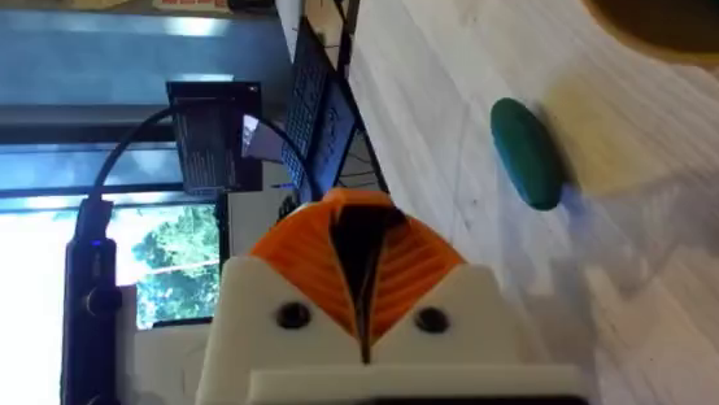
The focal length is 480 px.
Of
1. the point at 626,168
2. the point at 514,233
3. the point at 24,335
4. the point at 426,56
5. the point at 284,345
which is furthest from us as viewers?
the point at 24,335

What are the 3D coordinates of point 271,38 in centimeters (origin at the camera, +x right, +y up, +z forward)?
(-53.8, 101.1, 288.2)

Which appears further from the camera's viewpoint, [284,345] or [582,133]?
[582,133]

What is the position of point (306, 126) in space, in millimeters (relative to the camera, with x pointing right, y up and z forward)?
(-124, 179, 1112)

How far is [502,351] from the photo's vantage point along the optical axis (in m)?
0.127

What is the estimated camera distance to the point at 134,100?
3120mm

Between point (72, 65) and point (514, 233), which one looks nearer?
point (514, 233)

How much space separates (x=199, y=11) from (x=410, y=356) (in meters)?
3.112

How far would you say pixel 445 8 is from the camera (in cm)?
46.5

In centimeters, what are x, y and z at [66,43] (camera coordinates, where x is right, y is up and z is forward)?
(-166.8, 90.8, 265.8)

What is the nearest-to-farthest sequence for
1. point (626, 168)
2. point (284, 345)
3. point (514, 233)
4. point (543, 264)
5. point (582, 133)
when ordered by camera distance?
point (284, 345) → point (626, 168) → point (582, 133) → point (543, 264) → point (514, 233)

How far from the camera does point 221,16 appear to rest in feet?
9.333

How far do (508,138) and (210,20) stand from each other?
9.239 ft

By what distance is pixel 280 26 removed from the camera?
9.337ft

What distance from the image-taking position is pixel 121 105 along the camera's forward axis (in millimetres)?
3166

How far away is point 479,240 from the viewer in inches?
16.70

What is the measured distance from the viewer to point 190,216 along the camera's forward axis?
11.096ft

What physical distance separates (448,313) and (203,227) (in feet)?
11.235

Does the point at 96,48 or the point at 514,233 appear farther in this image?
the point at 96,48

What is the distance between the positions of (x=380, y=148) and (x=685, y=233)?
486mm

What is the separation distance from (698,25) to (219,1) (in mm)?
3180

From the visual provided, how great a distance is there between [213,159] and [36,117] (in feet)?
5.563

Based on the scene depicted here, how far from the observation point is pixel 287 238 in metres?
0.169
